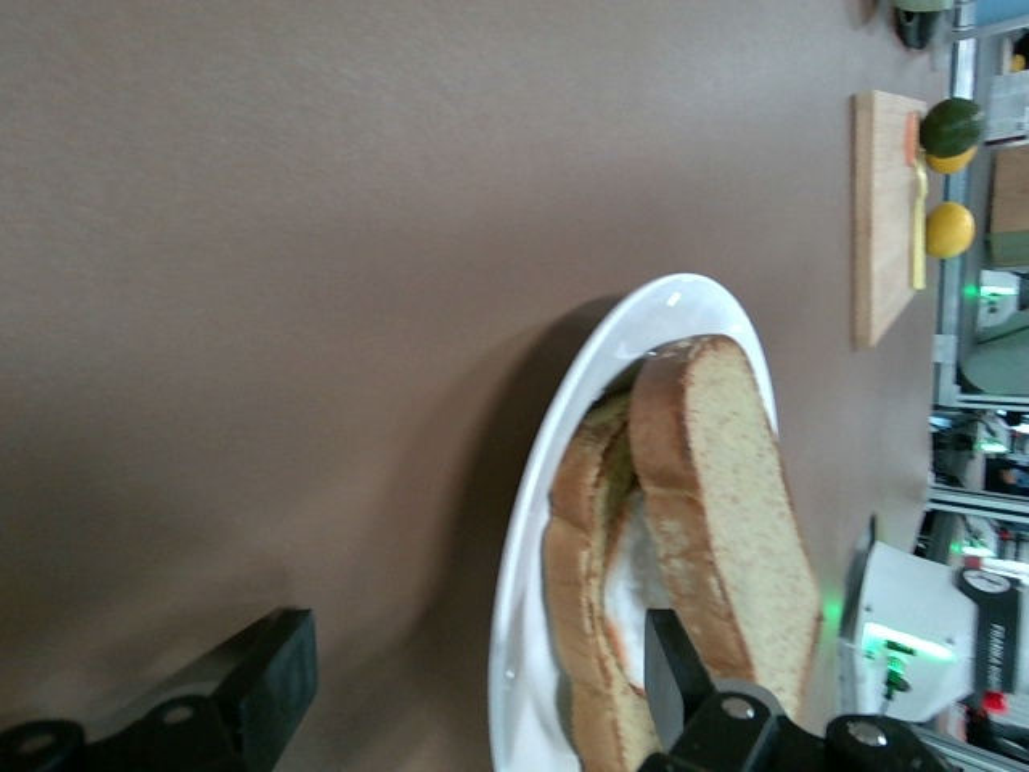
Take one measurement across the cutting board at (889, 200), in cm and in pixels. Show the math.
Physical span ≈ 24.1 cm
Edge pixels: (889, 94), (889, 328)
Span in the image = 328 - 94 = 234 px
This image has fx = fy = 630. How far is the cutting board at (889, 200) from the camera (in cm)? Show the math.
Depth = focal length * physical span / span in the image = 630 * 24.1 / 234 = 64.9 cm
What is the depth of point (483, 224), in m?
0.190
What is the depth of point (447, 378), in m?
0.182
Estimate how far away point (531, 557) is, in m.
0.201
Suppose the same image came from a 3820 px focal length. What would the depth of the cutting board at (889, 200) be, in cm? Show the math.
Depth = focal length * physical span / span in the image = 3820 * 24.1 / 234 = 393.4 cm
